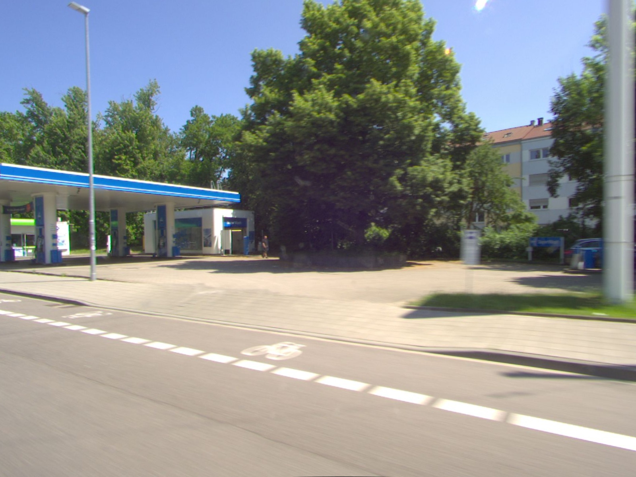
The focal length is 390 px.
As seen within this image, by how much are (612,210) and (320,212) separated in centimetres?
2047

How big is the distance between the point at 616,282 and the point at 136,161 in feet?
189

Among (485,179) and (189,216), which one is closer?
(485,179)

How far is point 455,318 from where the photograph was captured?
725 cm

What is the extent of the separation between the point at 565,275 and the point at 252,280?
12.8 metres

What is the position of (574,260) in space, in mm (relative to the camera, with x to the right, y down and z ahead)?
(11041, 893, 16161)

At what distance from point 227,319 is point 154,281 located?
8.28 metres

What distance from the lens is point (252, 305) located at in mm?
9556

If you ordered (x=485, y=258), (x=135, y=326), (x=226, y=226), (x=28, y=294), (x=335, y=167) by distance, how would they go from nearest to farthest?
(x=135, y=326)
(x=28, y=294)
(x=335, y=167)
(x=485, y=258)
(x=226, y=226)

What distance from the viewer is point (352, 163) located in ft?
68.8

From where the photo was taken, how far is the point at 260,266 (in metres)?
23.8

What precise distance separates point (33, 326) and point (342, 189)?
14.8 meters

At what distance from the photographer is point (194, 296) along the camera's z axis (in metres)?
11.3

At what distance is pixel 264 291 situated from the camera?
11632 mm

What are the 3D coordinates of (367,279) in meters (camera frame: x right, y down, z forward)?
(1.92, 1.52, 14.97)

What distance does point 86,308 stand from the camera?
10384mm

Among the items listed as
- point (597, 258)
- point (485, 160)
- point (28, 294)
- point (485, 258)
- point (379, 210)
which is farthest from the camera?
point (485, 160)

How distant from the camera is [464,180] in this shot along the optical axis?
24.1 metres

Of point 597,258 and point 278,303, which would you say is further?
point 597,258

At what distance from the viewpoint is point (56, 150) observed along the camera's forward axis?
53062 millimetres

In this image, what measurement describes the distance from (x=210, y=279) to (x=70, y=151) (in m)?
48.7

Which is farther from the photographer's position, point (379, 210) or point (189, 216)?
point (189, 216)

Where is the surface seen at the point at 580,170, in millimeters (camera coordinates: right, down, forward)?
(16872, -4224, 24181)
